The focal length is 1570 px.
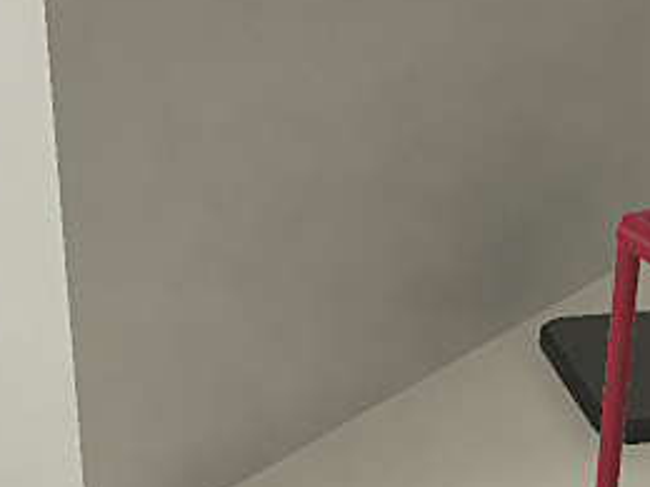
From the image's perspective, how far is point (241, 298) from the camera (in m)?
0.418

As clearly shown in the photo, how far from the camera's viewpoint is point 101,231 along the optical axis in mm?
373

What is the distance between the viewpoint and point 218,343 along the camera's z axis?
0.415m

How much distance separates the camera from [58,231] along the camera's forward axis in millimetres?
365

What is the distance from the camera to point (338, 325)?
1.489 feet

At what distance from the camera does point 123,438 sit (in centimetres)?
39.7

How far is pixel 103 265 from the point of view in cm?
37.7
